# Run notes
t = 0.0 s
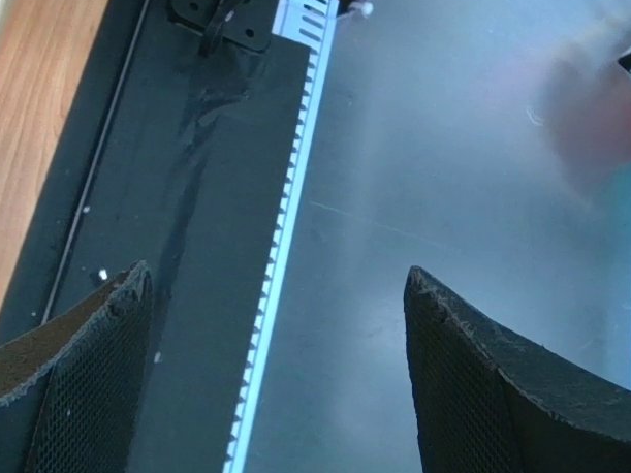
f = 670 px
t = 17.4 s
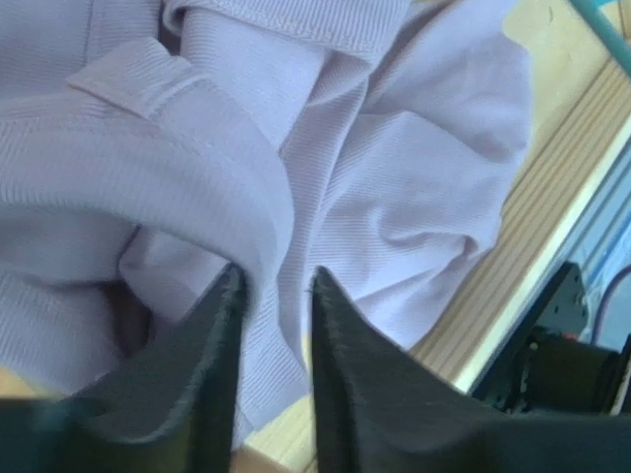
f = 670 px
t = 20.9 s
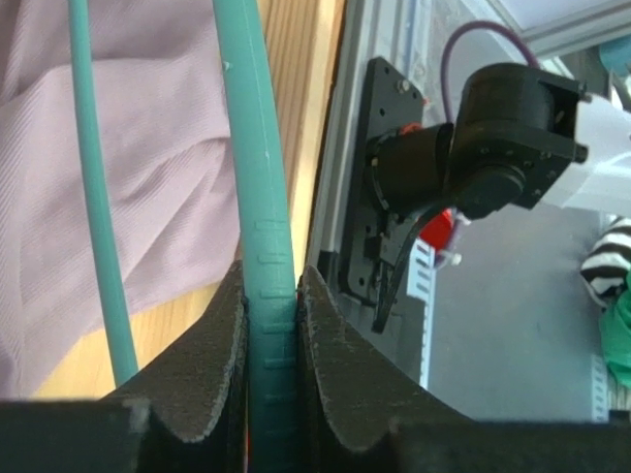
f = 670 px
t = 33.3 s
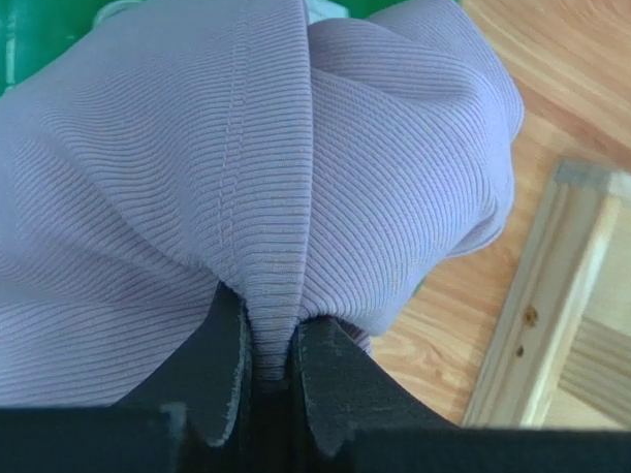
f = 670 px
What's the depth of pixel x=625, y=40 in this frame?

46.4 cm

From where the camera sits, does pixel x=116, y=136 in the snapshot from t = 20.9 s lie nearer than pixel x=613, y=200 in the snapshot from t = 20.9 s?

Yes

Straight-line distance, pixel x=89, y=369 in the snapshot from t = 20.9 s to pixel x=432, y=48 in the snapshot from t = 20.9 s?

44.5 cm

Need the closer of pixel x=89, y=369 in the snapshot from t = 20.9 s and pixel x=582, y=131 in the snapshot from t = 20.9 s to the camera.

Pixel x=89, y=369 in the snapshot from t = 20.9 s

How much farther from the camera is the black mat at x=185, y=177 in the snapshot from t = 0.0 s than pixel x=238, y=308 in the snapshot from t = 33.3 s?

28.7 cm

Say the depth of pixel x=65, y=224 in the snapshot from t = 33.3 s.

12.8 cm

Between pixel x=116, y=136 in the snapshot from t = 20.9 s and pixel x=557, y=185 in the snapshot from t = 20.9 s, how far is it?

27.1 cm

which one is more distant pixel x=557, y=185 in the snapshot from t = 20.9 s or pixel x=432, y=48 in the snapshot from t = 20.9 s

Pixel x=432, y=48 in the snapshot from t = 20.9 s

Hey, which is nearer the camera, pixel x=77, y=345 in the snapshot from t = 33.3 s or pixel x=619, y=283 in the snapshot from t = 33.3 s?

Pixel x=77, y=345 in the snapshot from t = 33.3 s

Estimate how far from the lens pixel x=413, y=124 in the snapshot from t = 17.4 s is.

33.6 cm

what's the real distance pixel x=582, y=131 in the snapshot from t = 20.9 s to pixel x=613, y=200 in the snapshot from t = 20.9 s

5.0 cm

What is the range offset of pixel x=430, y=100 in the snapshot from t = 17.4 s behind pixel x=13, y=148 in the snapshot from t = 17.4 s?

22.4 cm

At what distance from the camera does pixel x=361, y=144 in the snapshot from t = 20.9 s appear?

50.5 cm

